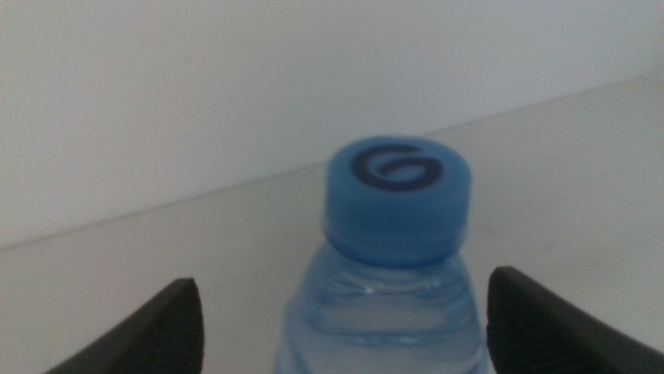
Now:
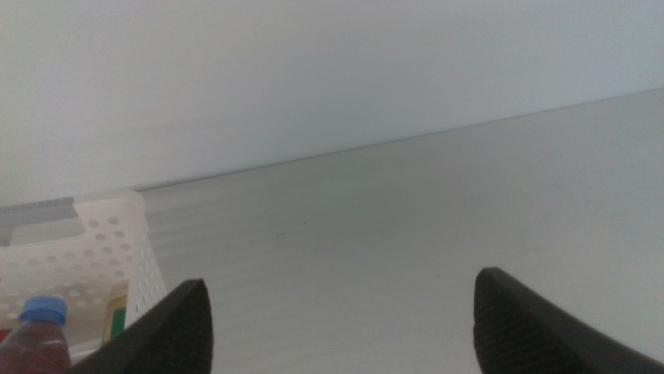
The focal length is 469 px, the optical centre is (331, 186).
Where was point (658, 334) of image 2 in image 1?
out of view
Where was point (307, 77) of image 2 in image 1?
out of view
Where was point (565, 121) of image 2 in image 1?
[450, 143]
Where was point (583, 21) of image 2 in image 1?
out of view
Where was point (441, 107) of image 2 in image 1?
[265, 129]
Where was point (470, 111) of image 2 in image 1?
[313, 136]
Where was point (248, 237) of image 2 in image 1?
out of view
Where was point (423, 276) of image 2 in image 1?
out of view
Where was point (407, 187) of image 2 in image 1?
[208, 265]
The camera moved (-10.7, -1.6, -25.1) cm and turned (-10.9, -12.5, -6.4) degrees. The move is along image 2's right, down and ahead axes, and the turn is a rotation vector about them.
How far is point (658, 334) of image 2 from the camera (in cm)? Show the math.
In image 1: out of view, so can't triangulate
Depth by eye ≈ 42.8 cm
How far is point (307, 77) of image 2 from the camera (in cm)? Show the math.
In image 1: out of view, so can't triangulate
Depth by eye ≈ 54.6 cm
